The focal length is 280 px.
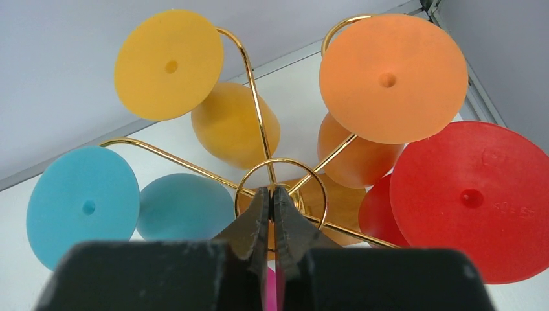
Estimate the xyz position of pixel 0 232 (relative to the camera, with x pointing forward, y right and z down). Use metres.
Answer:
(0.587, -0.579, 0.158)

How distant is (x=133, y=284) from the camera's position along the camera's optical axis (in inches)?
1.20

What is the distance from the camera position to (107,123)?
0.560m

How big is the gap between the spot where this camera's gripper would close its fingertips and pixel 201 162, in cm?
41.5

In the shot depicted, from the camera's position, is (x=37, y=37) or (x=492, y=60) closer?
(x=37, y=37)

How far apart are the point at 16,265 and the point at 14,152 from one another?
23.2 cm

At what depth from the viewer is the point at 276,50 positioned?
0.538 meters

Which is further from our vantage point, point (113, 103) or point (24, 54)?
point (113, 103)

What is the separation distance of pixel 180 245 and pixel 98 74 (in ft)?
1.650

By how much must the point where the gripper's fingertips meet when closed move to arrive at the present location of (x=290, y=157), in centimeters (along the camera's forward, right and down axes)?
(36.4, 2.9, -1.8)

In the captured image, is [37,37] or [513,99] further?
[513,99]

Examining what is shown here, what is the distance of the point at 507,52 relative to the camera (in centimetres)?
44.1

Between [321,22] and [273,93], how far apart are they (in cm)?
15.5

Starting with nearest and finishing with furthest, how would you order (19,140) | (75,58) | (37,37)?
1. (37,37)
2. (75,58)
3. (19,140)

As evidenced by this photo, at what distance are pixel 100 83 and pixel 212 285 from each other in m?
0.525

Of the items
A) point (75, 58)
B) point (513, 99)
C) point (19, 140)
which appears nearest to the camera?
point (75, 58)

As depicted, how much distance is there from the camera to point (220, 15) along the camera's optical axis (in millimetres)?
415

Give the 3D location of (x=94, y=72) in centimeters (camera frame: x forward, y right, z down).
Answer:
(43.1, -28.0, -13.2)

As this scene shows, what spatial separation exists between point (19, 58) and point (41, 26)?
0.216 feet

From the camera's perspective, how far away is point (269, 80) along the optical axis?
1.810 feet

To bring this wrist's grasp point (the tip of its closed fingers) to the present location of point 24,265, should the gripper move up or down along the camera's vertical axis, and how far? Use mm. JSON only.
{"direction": "down", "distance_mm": 201}

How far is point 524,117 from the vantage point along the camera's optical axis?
45.1cm

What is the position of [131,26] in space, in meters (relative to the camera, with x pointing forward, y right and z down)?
(0.378, -0.196, -0.180)

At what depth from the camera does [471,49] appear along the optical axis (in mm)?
503

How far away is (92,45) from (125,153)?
0.805 ft

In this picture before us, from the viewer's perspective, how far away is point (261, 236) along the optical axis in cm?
8.4

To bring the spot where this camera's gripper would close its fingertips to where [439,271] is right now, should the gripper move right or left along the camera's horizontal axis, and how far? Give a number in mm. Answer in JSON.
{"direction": "right", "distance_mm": 20}
